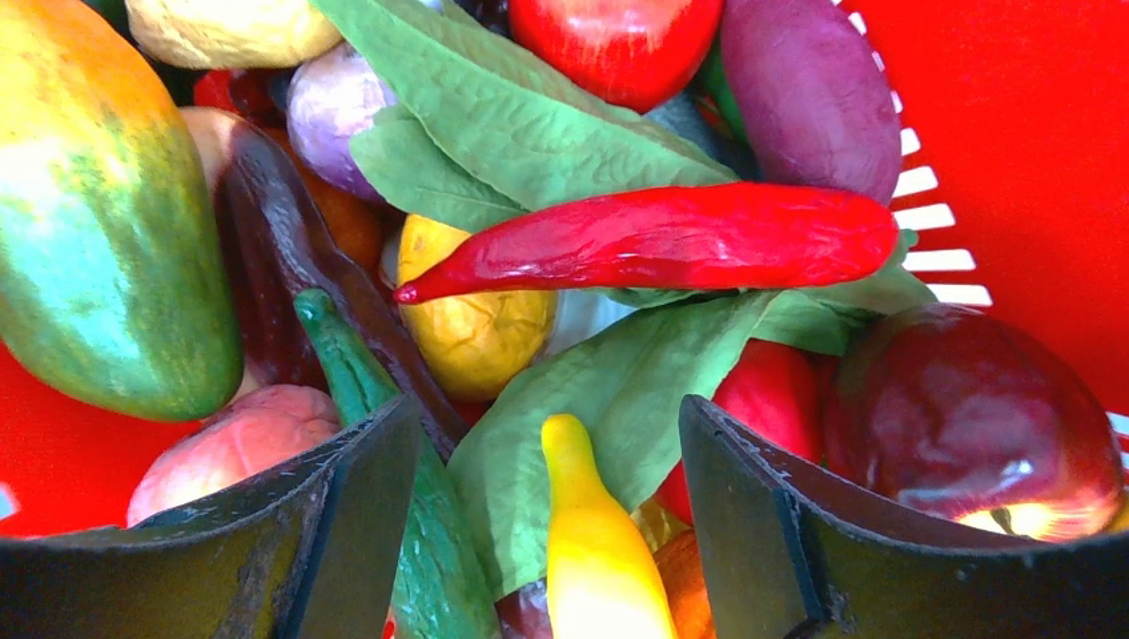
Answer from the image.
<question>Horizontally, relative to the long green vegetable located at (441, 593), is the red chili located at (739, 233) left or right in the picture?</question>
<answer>right</answer>
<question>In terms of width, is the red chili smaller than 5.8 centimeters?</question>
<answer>yes</answer>
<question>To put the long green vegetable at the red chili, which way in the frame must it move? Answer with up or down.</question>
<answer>up</answer>
